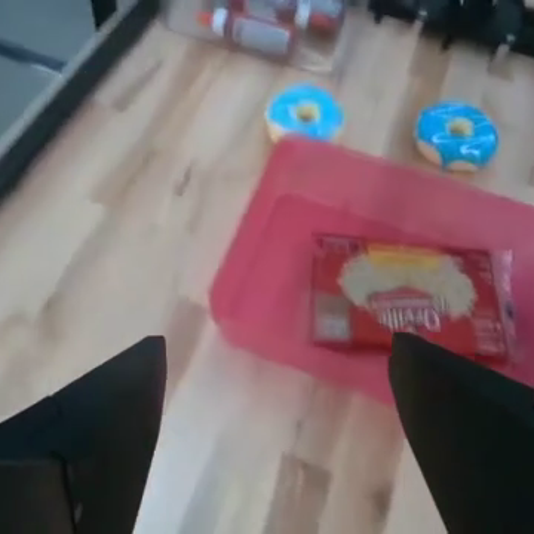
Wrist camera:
Between the red popcorn packet and the blue-iced donut at pixel column 456, row 132, the one more in the foreground is the red popcorn packet.
The blue-iced donut at pixel column 456, row 132 is roughly 8.1 centimetres across.
From where the picture was taken, the pink bin is about 45.3 centimetres away.
